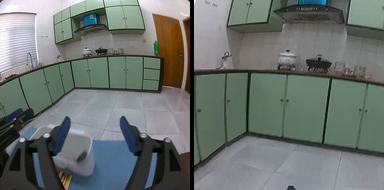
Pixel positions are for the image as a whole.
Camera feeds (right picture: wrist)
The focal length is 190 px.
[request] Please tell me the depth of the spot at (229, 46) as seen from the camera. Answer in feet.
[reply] 8.4
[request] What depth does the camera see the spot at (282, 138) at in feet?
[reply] 7.0
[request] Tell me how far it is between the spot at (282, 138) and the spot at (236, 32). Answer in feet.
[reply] 5.5
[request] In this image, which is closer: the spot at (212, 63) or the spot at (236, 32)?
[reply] spot at (212, 63)
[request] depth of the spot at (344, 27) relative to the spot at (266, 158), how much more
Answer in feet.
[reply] 2.0
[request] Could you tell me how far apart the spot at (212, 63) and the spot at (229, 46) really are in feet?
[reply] 1.4
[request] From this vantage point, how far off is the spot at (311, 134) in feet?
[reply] 6.5
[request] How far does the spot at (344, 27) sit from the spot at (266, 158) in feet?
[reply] 6.0
